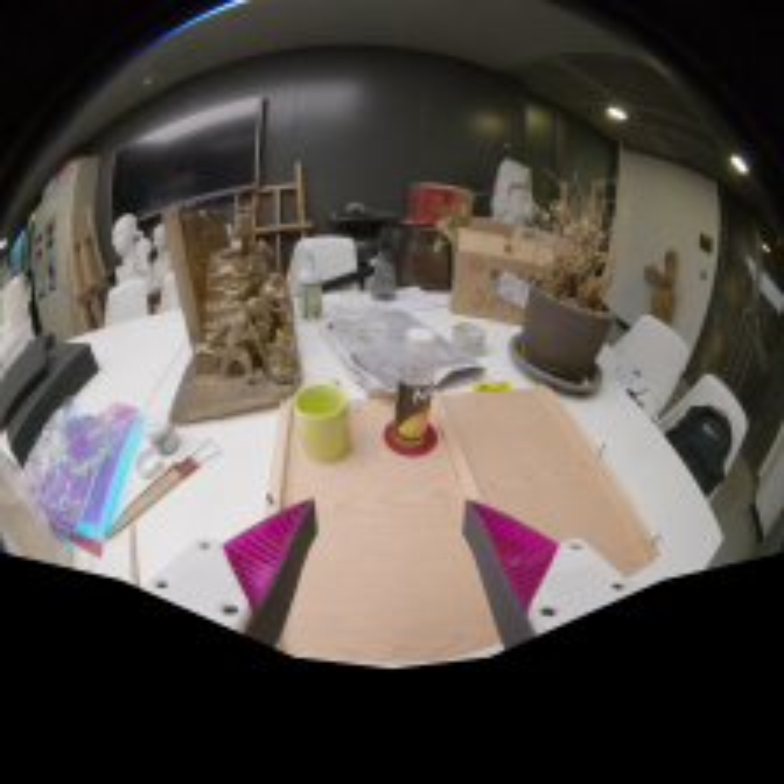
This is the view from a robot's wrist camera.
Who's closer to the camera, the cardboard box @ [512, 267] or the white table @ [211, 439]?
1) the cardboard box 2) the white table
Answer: 2
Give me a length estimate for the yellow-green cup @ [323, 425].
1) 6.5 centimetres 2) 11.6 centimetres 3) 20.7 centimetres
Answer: 2
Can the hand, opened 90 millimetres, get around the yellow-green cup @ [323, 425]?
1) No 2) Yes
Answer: 2
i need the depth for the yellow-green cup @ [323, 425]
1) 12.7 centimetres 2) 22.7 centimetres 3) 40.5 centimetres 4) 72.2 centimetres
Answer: 3
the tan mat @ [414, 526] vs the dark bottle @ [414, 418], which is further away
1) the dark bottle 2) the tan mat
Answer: 1
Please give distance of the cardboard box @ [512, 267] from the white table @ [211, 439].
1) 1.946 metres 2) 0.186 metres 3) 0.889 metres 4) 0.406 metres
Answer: 3
